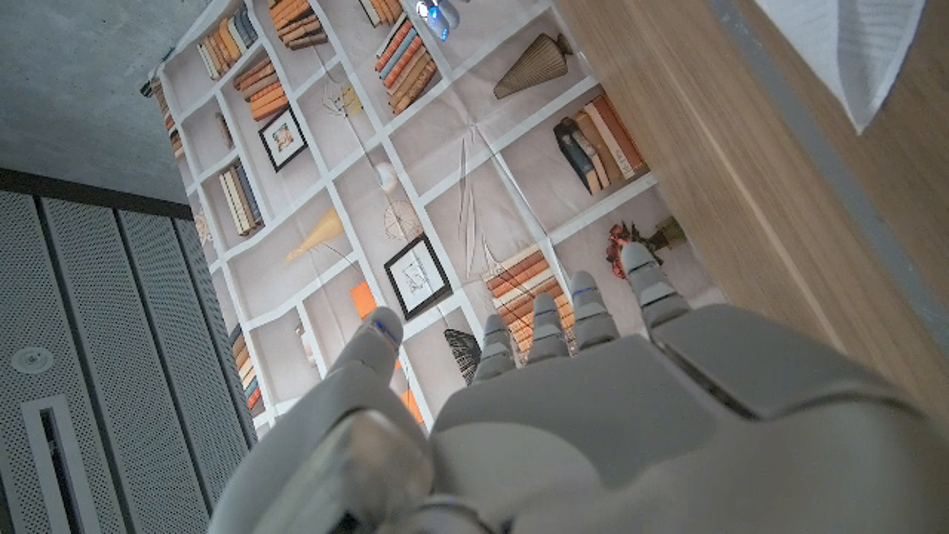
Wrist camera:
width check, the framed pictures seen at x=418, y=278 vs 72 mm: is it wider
Yep.
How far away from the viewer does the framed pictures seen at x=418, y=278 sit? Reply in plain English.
In this image, the depth of the framed pictures seen at x=418, y=278 is roughly 56.9 cm.
